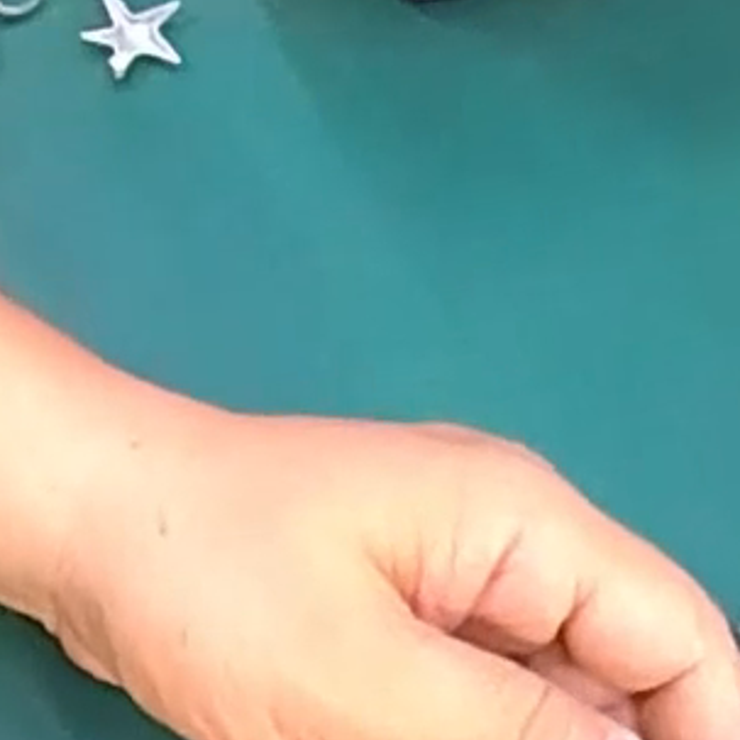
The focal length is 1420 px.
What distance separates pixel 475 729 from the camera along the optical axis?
0.680ft

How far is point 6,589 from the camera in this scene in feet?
0.772

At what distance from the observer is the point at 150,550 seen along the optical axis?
213 mm

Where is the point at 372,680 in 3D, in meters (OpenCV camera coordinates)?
(0.000, 0.045, 0.206)

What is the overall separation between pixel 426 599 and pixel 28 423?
0.230ft

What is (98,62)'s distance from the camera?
1.126 ft

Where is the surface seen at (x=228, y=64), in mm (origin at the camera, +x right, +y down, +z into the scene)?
(-36, -76, 355)

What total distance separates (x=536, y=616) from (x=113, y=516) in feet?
0.223

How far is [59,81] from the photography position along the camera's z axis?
342mm

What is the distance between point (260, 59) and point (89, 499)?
169 millimetres

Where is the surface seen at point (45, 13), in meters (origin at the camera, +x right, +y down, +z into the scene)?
(-0.080, -0.088, 0.346)

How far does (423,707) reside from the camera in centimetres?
20.6

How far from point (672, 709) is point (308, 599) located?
0.213ft

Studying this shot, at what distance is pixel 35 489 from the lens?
0.223 metres

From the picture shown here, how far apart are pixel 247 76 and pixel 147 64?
0.025 metres

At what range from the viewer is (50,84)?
1.121 ft

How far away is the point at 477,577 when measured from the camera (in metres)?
0.222
